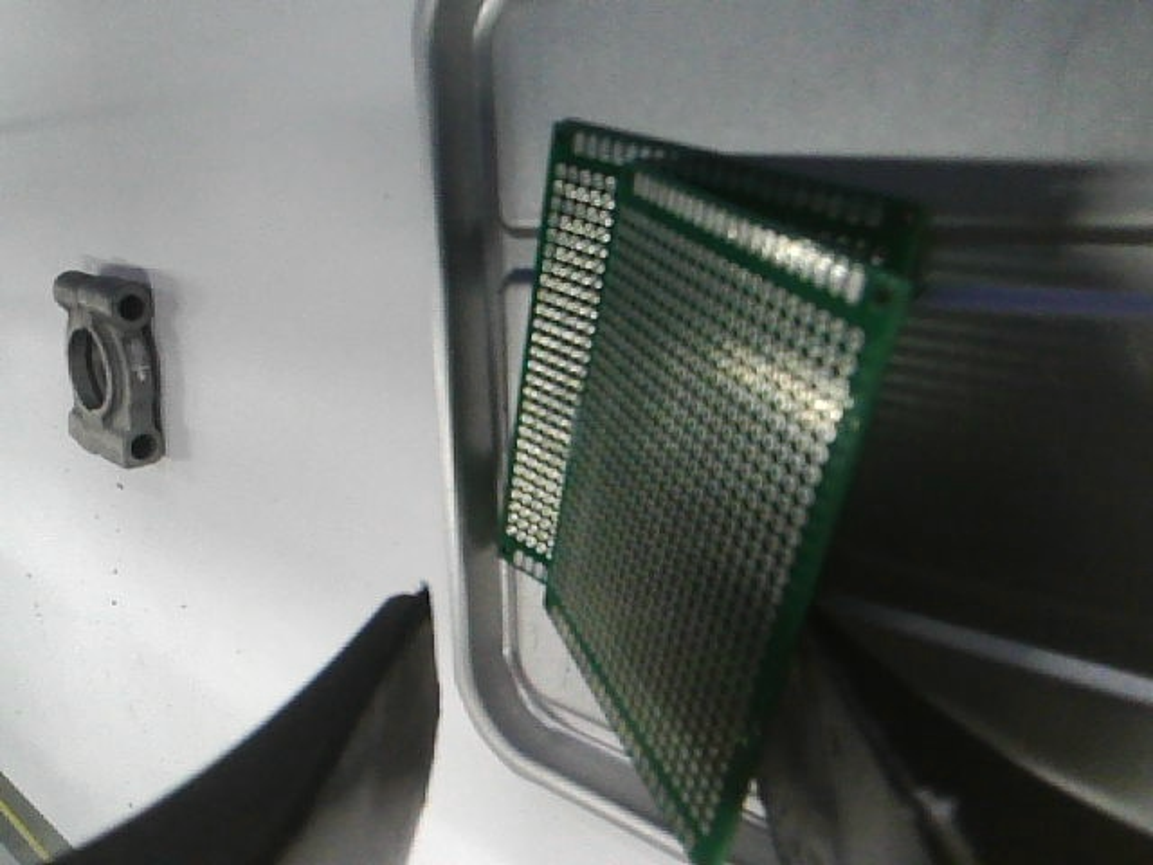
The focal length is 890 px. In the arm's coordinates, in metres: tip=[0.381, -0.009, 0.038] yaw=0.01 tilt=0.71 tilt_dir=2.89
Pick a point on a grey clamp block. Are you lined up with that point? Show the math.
Grey clamp block: pixel (114, 418)
Spot straight below the gripper: (638, 629)
Gap right in the picture ≈ -0.194 m
Gap up in the picture ≈ 0.006 m
Picture right, in the arm's axes = (cos(yaw), sin(yaw)) = (cos(0.01), sin(0.01)) = (1.000, 0.010)
Picture up, in the arm's axes = (-sin(yaw), cos(yaw)) = (-0.010, 1.000)
Move = gap right × picture right + gap up × picture up = -0.194 × (1.000, 0.010) + 0.006 × (-0.010, 1.000) = (-0.194, 0.004) m
Target = tip + move = (0.381, -0.009) + (-0.194, 0.004) = (0.187, -0.005) m
Length of the move = √((-0.194)² + 0.004²) = 0.194 m
Lined up (within 0.02 m)? 0.194 ≥ 0.02, so no
